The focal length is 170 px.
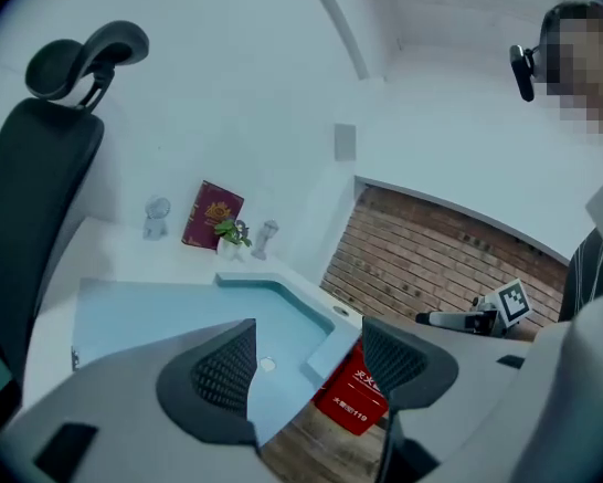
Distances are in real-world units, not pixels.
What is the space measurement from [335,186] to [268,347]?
36.31 inches

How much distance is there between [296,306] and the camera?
0.45m

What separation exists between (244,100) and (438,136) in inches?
41.48

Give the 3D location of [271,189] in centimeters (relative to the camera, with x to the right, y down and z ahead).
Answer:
(-14.2, -24.0, 74.6)

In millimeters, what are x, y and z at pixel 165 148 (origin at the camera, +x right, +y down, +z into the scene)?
(-419, -280, 389)

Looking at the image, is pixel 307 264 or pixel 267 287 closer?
pixel 267 287

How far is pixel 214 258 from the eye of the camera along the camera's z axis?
21.13 inches

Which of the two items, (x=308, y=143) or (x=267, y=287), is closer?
(x=267, y=287)

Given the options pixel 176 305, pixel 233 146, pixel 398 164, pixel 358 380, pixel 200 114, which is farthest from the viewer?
pixel 398 164

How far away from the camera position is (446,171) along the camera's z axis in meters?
0.68

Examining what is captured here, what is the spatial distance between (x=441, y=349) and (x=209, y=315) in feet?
1.12

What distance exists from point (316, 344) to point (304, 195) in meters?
0.76

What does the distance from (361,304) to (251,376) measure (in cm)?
102.6

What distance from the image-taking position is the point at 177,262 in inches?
15.38

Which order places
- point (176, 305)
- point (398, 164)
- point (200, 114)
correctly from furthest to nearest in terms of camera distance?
point (398, 164) > point (200, 114) > point (176, 305)

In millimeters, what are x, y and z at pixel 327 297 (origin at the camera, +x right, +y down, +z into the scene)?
(104, 230, 654)

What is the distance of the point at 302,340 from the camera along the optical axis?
1.052 ft

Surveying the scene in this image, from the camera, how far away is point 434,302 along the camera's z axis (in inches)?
29.03

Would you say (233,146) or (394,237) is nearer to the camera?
(233,146)

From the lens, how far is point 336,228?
104.7 cm

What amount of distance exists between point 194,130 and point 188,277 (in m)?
0.46

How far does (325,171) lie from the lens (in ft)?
3.18

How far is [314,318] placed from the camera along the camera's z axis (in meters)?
0.42
